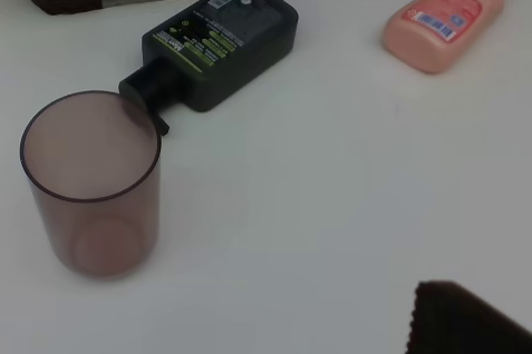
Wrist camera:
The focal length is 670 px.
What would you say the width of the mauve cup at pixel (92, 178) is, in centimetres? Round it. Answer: It's about 6 centimetres across.
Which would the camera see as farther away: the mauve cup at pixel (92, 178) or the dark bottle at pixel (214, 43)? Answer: The dark bottle.
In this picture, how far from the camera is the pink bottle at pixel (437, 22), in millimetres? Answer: The depth is 479 millimetres.
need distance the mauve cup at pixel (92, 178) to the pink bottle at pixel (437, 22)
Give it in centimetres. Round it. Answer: I get 27 centimetres.
